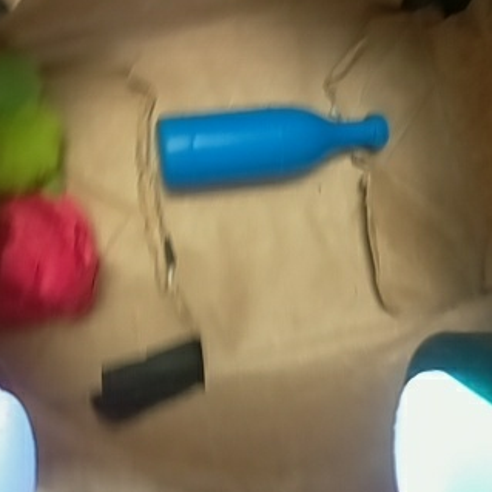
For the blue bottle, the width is 3.2 centimetres.
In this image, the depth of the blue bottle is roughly 22.8 centimetres.
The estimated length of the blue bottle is 11.0 centimetres.
